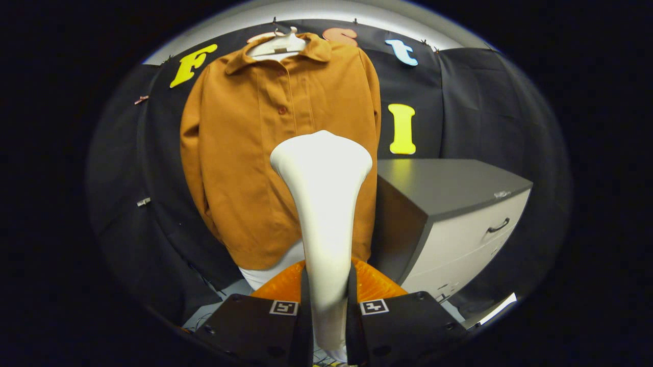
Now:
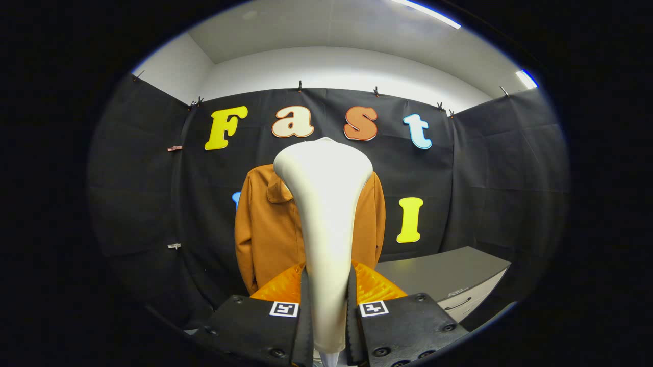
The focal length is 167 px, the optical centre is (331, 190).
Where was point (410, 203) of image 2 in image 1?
[401, 111]
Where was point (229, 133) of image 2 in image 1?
[196, 66]
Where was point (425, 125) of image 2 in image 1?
[410, 49]
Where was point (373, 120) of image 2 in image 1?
[353, 37]
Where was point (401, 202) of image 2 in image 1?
[390, 107]
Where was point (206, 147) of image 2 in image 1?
[171, 85]
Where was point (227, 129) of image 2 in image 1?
[194, 64]
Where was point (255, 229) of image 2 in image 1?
[208, 111]
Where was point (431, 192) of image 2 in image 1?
[422, 104]
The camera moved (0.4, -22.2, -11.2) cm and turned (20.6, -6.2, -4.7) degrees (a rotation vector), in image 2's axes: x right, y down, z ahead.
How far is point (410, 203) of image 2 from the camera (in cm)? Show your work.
Match in image 1: (401, 111)
Lens distortion: too large to triangulate
Depth by eye ≈ 90.3 cm
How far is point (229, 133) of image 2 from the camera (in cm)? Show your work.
Match in image 1: (196, 66)
Lens distortion: too large to triangulate
Depth by eye ≈ 78.5 cm
